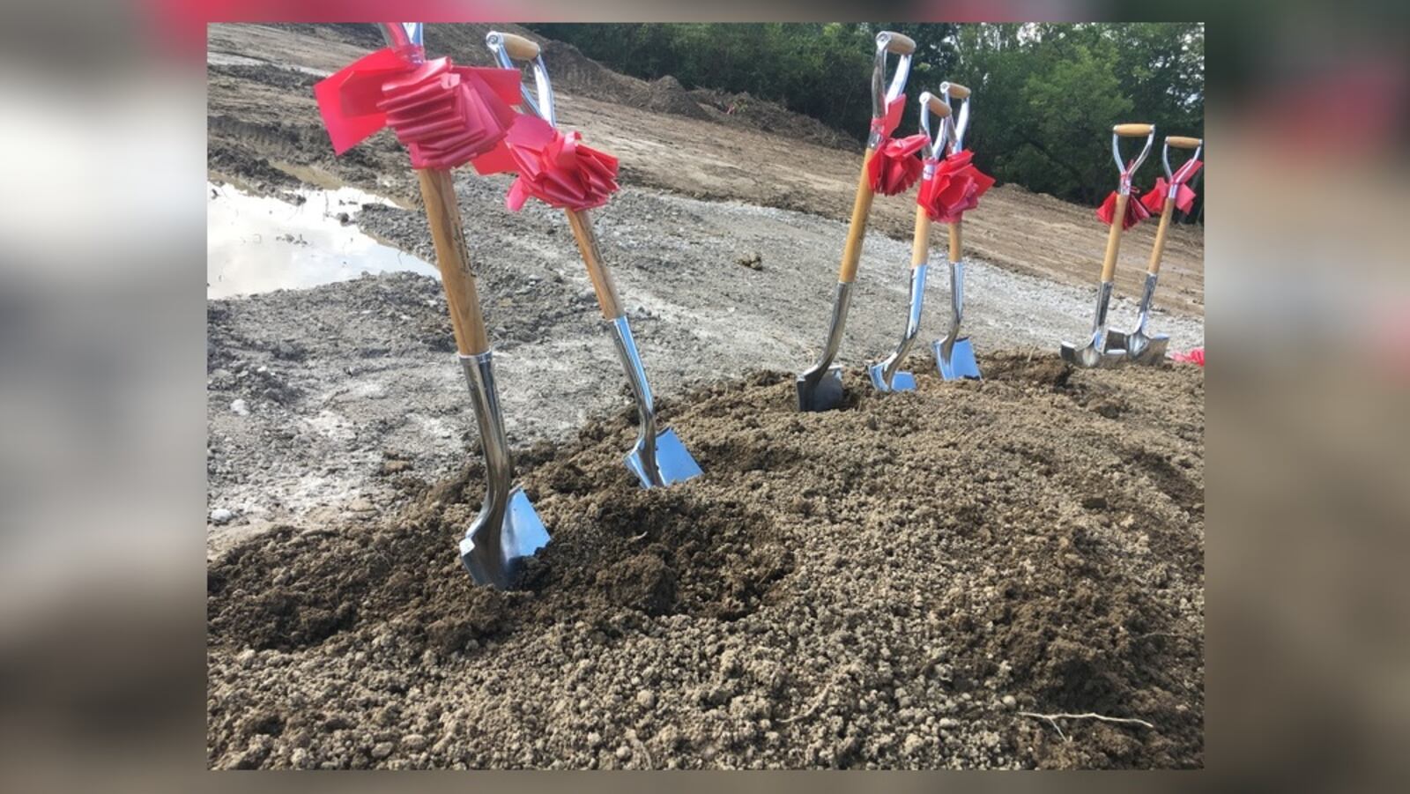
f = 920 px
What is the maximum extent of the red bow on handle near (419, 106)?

About 1.0 feet

